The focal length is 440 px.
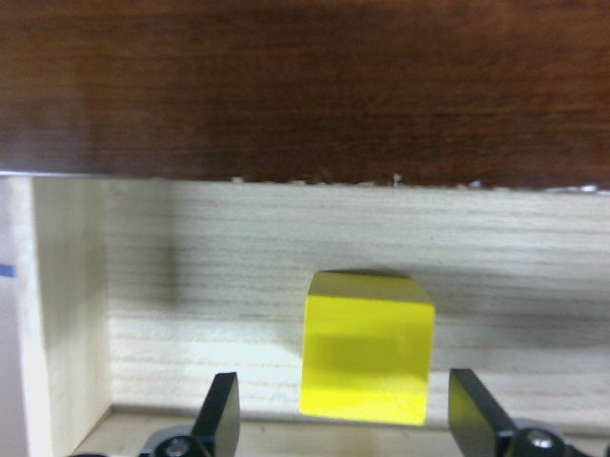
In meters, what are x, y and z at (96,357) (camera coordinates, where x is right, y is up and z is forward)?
(-0.097, -0.059, 0.200)

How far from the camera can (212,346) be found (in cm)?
20.7

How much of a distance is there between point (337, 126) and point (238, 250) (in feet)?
0.309

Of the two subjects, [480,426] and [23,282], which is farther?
[23,282]

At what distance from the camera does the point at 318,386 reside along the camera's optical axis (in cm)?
16.5

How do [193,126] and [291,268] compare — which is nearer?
[193,126]

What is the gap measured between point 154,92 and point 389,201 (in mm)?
108

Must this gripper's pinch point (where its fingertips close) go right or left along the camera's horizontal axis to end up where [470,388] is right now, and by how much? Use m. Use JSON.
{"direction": "right", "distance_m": 0.037}

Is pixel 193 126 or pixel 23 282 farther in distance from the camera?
pixel 23 282

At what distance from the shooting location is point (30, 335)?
163 mm

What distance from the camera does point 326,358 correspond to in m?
0.164

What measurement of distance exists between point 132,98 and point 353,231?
4.20 inches

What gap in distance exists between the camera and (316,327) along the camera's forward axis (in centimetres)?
16.2

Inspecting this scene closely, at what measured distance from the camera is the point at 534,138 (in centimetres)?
12.3

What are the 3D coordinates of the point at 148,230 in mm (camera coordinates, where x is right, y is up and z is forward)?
(-74, -1, 203)

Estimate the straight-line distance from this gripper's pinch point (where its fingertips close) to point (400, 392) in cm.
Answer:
2.2

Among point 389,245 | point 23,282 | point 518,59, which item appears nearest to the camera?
point 518,59

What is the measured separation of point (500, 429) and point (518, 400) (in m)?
0.105

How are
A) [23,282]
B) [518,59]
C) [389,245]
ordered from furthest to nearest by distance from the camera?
1. [389,245]
2. [23,282]
3. [518,59]

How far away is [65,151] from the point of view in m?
0.132

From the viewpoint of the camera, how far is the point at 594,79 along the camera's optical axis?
4.73 inches

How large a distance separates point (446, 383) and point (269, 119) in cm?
14.9

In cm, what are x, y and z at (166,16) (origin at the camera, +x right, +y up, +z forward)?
(-4.0, 6.0, 12.5)

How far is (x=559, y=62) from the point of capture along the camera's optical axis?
0.120 metres

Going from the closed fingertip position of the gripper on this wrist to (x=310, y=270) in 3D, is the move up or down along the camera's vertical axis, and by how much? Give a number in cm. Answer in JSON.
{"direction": "up", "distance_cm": 3.9}

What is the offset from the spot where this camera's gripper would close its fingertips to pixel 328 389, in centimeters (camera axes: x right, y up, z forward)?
(-0.5, -0.2, 0.4)
